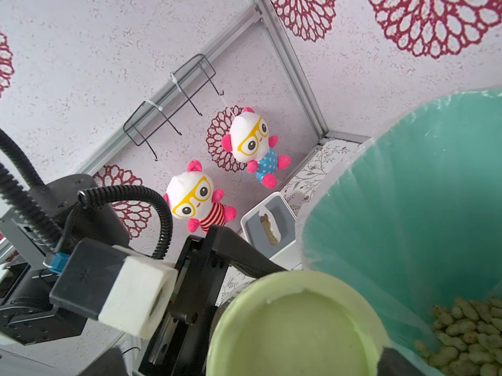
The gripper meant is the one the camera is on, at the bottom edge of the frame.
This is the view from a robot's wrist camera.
Work out how far the gripper fingertips are from the plastic-lined bin @ (481, 205). -> 11.9 in.
